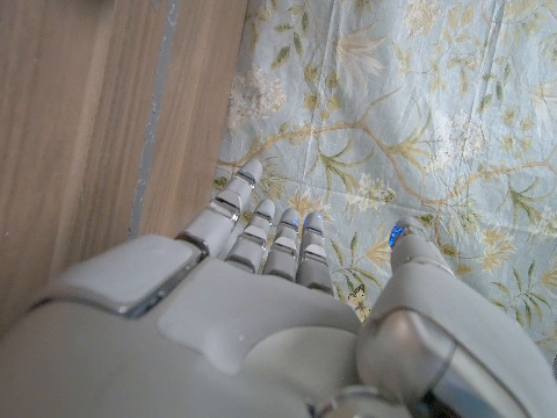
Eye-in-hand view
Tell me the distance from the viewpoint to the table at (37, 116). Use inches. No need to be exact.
6in

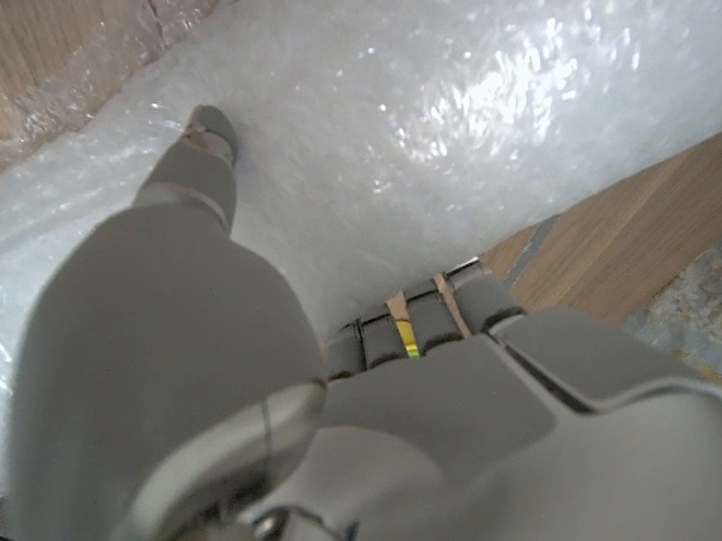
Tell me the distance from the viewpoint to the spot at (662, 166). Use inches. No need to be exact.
12in

